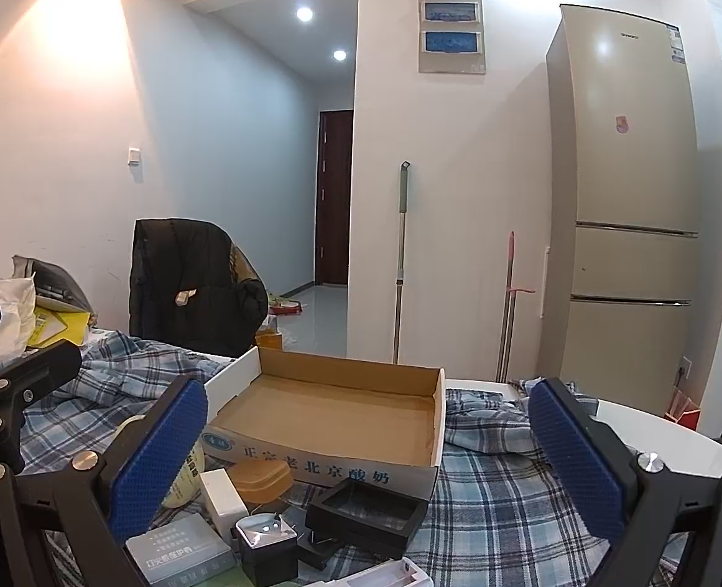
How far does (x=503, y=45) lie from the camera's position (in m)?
1.44

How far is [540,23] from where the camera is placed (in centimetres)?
135.2

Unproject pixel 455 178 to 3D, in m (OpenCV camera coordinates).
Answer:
(0.428, -0.513, 1.636)

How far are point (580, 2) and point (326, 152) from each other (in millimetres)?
3548

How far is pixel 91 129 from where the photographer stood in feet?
4.81

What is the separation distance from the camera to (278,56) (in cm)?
317.6

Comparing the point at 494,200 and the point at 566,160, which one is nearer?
the point at 566,160

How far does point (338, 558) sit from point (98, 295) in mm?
2039

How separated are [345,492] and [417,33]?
1921 millimetres

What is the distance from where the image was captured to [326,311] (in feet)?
11.70

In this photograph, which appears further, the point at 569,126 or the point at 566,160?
the point at 566,160

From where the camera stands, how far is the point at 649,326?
1077 mm

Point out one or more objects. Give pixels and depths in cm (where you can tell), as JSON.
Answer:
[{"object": "orange lid", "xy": [261, 478], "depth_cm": 25.3}, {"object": "small black cube", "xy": [266, 541], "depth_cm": 18.6}, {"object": "black tray", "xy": [364, 512]}, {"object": "open cardboard box", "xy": [329, 412], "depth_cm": 41.1}]

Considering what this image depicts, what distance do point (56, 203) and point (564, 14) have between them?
229.2 centimetres

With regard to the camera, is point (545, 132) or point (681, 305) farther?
point (545, 132)

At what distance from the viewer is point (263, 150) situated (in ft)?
10.71

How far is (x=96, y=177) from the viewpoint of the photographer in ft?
5.19

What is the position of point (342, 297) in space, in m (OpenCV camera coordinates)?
(-0.191, 0.047, 4.065)
